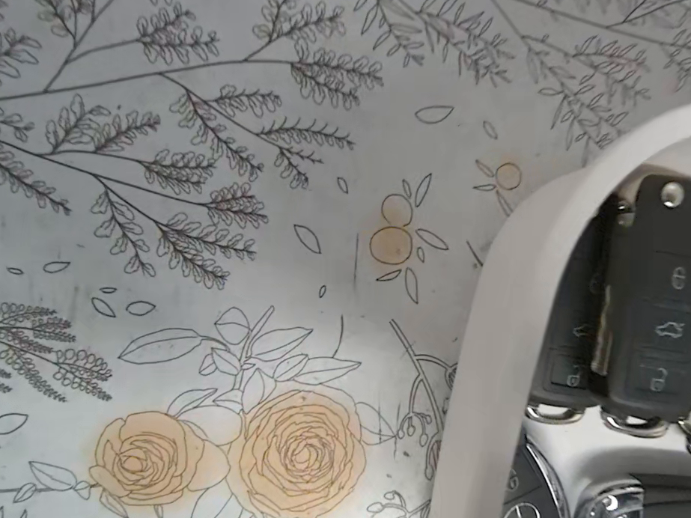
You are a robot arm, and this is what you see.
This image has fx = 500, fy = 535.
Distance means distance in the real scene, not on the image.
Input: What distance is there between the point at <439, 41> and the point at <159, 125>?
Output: Roughly 8.1 centimeters in a straight line.
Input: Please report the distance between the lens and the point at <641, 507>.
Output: Roughly 15.1 centimeters.
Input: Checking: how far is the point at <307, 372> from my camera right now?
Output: Looks like 15.6 centimeters.
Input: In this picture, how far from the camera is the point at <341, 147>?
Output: Around 15.2 centimeters.
